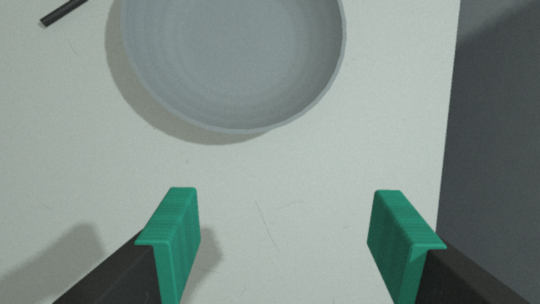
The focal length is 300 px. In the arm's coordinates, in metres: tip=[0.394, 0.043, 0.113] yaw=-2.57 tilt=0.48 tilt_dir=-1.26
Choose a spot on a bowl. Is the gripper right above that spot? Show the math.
Bowl: at (235, 57)
Going straight down, the gripper lands at: (256, 199)
Offset right in the image ≈ -0.019 m
Offset up in the image ≈ 0.102 m
Image right, in the arm's axes = (cos(yaw), sin(yaw)) = (cos(-2.57), sin(-2.57)) = (-0.841, -0.541)
Image up, in the arm's axes = (-sin(yaw), cos(yaw)) = (0.541, -0.841)
Move = offset right × image right + offset up × image up = -0.019 × (-0.841, -0.541) + 0.102 × (0.541, -0.841) = (0.071, -0.076) m
Target = tip + move = (0.394, 0.043) + (0.071, -0.076) = (0.465, -0.033) m
Length of the move = √(0.071² + (-0.076)²) = 0.104 m
Lined up (within 0.02 m)? 0.104 ≥ 0.02, so no
